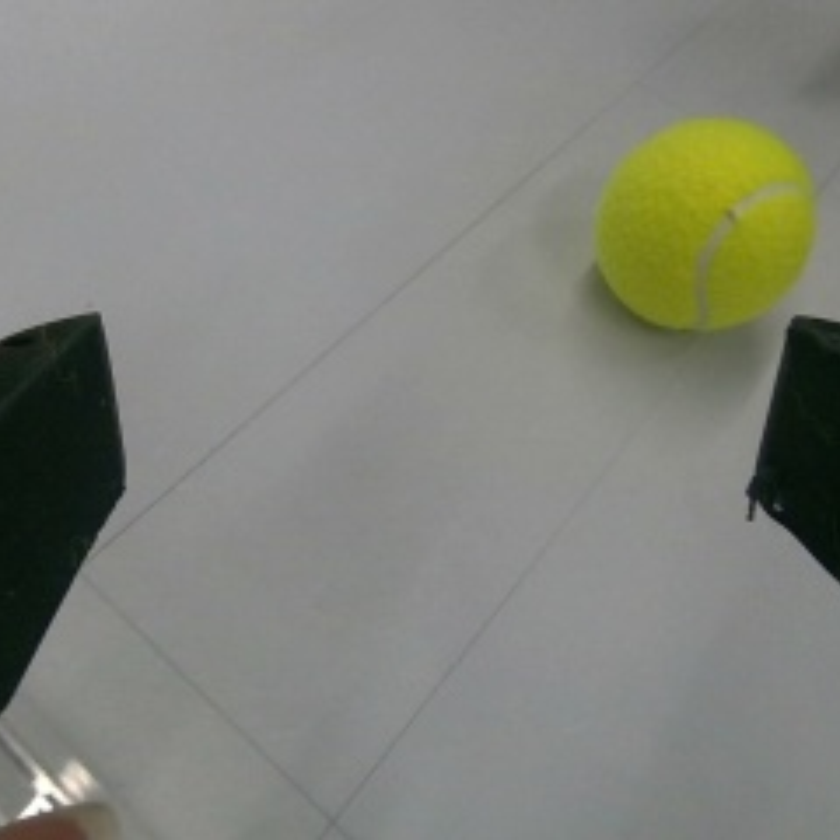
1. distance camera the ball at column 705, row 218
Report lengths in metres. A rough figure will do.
about 0.22 metres
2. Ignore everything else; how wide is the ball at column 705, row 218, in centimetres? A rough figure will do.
about 6 centimetres
